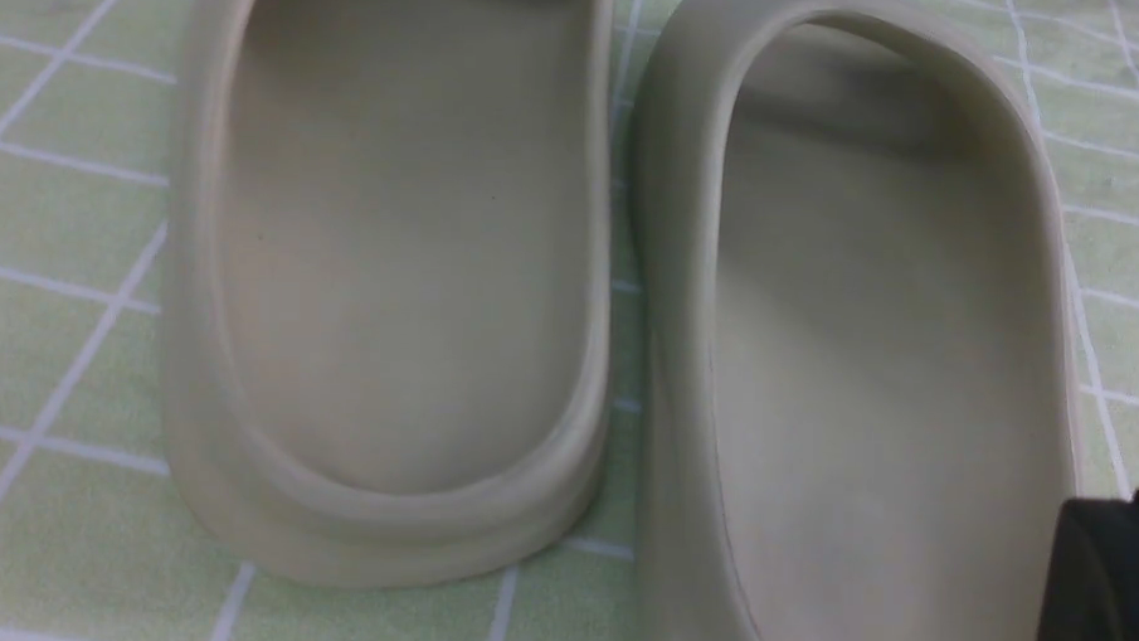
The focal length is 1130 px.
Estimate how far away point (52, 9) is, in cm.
30.9
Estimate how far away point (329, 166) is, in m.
0.266
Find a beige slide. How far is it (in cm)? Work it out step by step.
Location: (388, 283)
Edges: (172, 209), (608, 215)
Span in pixels = √((608 - 172)² + (215 - 209)²) = 436 px
Real span ≈ 8.6 cm
Distance from the camera = focal length × real span / span in pixels = 1130 × 8.6 / 436 = 22.3 cm
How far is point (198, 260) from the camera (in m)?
0.210
